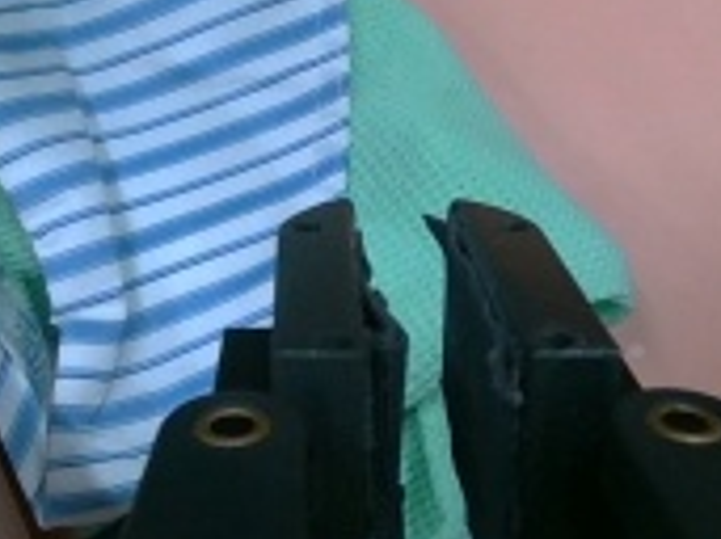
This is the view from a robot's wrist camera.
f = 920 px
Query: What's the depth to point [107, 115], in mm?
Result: Approximately 188 mm.
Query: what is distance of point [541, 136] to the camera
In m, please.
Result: Looks like 0.222 m.
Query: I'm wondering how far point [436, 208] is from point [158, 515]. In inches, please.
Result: Estimated: 5.1 in.
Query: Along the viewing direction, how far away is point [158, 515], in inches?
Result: 2.4 in or so.
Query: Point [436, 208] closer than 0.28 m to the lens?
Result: Yes.
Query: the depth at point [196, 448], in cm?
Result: It's about 6.7 cm away.
